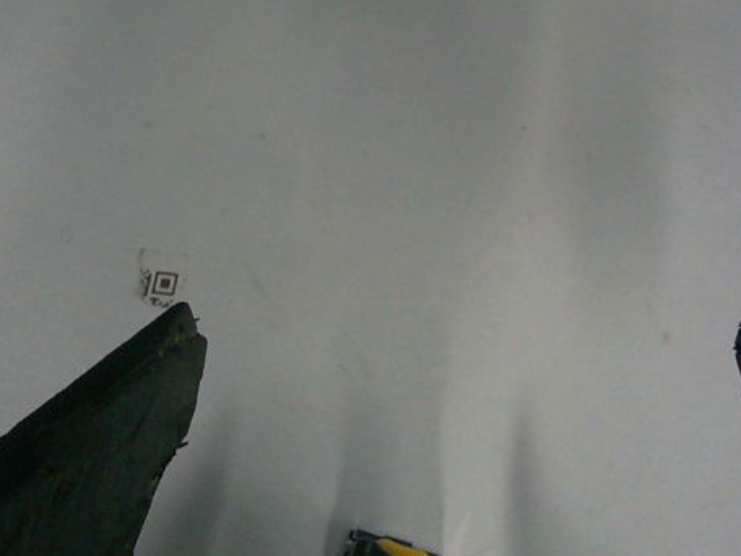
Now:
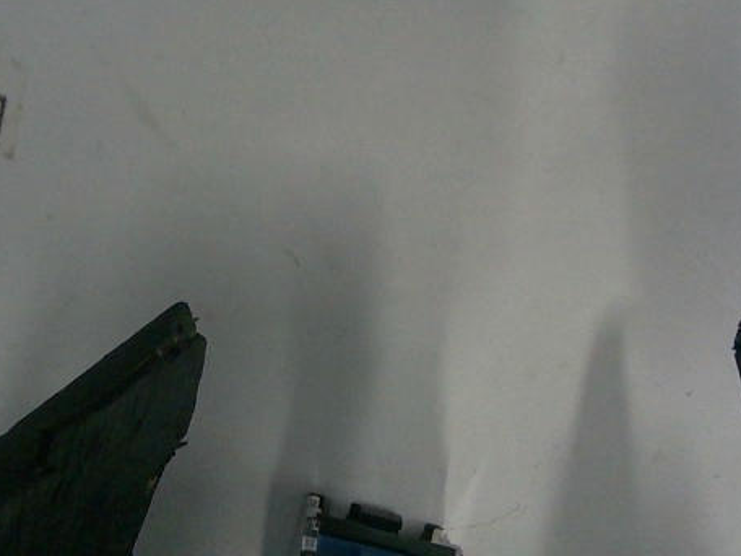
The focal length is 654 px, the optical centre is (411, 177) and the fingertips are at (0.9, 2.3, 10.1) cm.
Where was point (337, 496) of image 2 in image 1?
[373, 532]
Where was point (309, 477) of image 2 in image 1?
[354, 518]
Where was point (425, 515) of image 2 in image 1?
[430, 547]
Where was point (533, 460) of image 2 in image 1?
[503, 510]
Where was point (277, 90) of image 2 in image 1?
[336, 265]
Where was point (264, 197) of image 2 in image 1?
[326, 331]
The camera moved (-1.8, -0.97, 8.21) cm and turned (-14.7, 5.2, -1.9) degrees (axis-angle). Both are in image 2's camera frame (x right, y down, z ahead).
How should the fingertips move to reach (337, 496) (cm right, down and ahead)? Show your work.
In image 1: (373, 532)
Lens distortion: small
With the camera's turn undone = (373, 532) rotated by (14.7, -5.2, 1.9) degrees = (311, 338)
Shift in y = 338 - 496 = -158 px
Pixels from centre = 338 - 177 = 161 px
Depth = (focal length * move down - pixels from centre * move ahead) / shift = (654 * (-0.97) - 161 * 8.21) / (-158) = (-634.38 - 1321.81) / (-158) = -1956.19 / (-158) = 12.4 cm
Right of the camera = (x - centre x) * depth / focal length = (337 - 411) * 12.4 / 654 = -1.4 cm
Down from the camera = (y - centre y) * depth / focal length = (496 - 177) * 12.4 / 654 = 6.0 cm
Offset = (right, down, depth) - fingertips = (-1.4, 6.0, 12.4) - (0.9, 2.3, 10.1) = (-2.3, 3.7, 2.3) cm
Between the fingers? no
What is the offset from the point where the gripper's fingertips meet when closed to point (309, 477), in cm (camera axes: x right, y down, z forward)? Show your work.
In image 1: (354, 518)
Lens distortion: small
With the camera's turn undone = (354, 518) rotated by (14.7, -5.2, 1.9) degrees = (293, 326)
Shift in y = 326 - 477 = -151 px
Pixels from centre = 326 - 177 = 149 px
Depth = (focal length * move down - pixels from centre * move ahead) / shift = (654 * (-0.97) - 149 * 8.21) / (-151) = (-634.38 - 1223.29) / (-151) = -1857.67 / (-151) = 12.3 cm
Right of the camera = (x - centre x) * depth / focal length = (309 - 411) * 12.3 / 654 = -1.9 cm
Down from the camera = (y - centre y) * depth / focal length = (477 - 177) * 12.3 / 654 = 5.6 cm
Offset = (right, down, depth) - fingertips = (-1.9, 5.6, 12.3) - (0.9, 2.3, 10.1) = (-2.8, 3.3, 2.2) cm
Between the fingers? no
